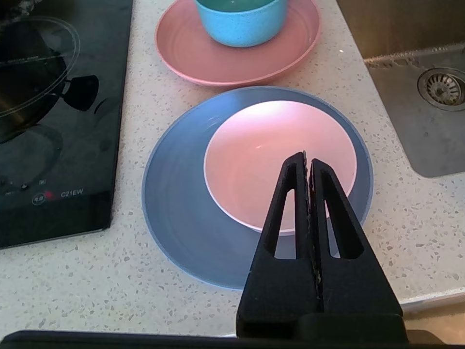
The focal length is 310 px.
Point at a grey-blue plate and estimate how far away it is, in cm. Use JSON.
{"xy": [176, 214], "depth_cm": 27.0}
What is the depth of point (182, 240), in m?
0.256
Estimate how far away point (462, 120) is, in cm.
58.1
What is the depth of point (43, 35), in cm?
40.6
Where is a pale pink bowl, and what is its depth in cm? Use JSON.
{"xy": [273, 160], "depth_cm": 28.9}
